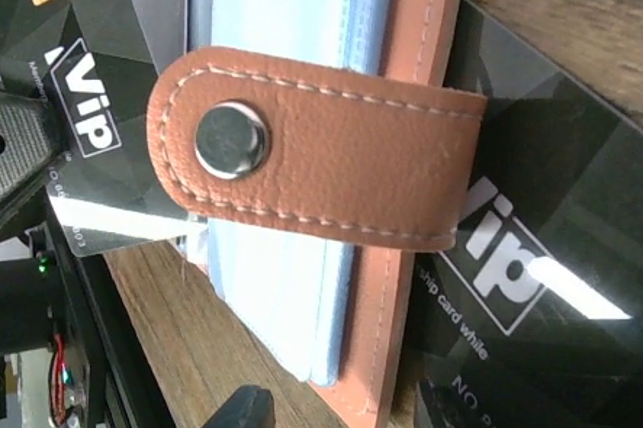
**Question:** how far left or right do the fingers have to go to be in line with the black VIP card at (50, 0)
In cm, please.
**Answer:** 7.7 centimetres to the left.

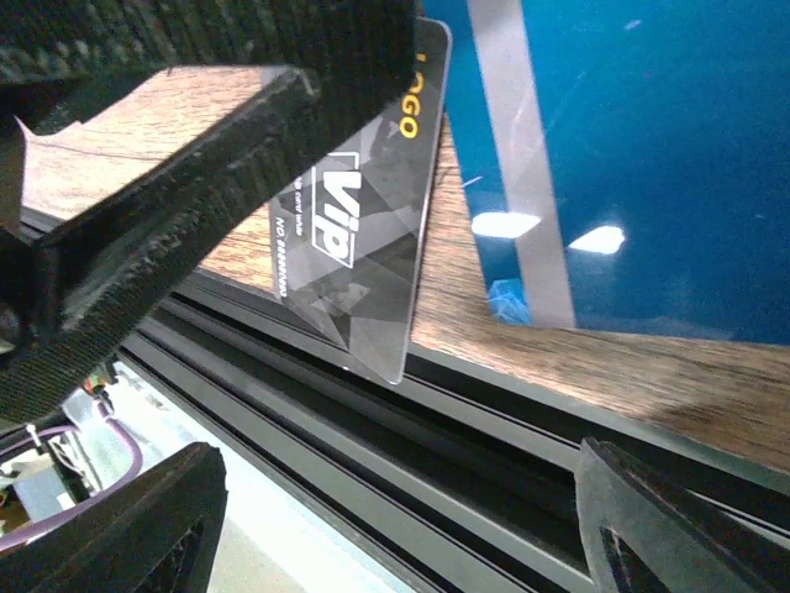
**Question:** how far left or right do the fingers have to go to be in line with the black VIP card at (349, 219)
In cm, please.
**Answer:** 1.2 centimetres to the left.

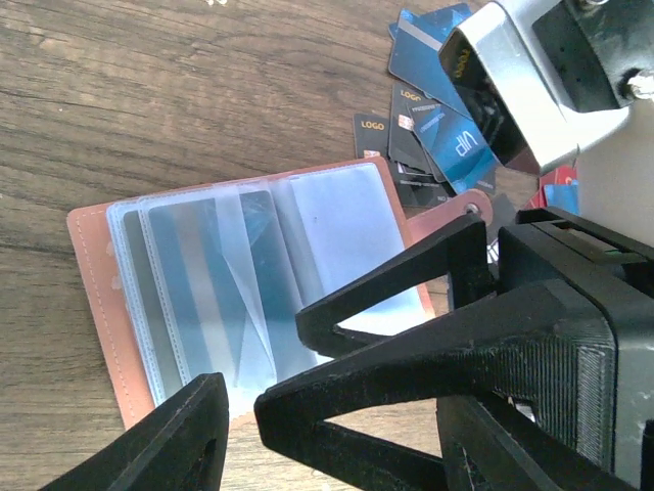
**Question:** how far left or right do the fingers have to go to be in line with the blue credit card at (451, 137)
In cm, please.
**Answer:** 7.7 centimetres to the right.

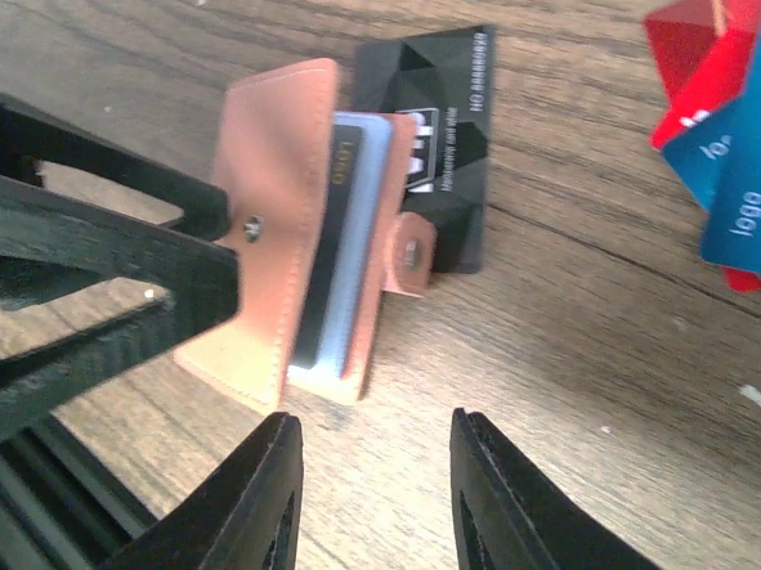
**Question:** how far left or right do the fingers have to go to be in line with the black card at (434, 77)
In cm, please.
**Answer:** 2.1 centimetres to the right.

